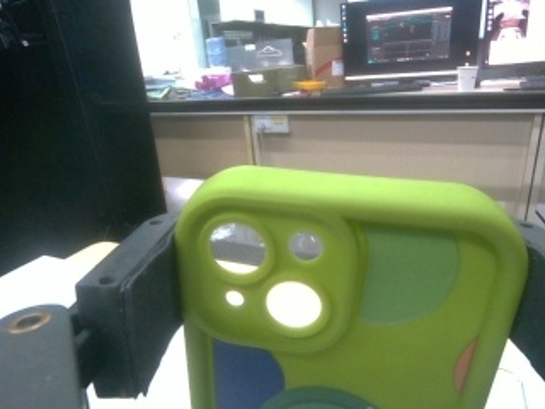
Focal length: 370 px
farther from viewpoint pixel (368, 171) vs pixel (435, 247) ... pixel (368, 171)
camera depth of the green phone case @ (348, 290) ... 75 millimeters
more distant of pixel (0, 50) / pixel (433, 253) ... pixel (0, 50)
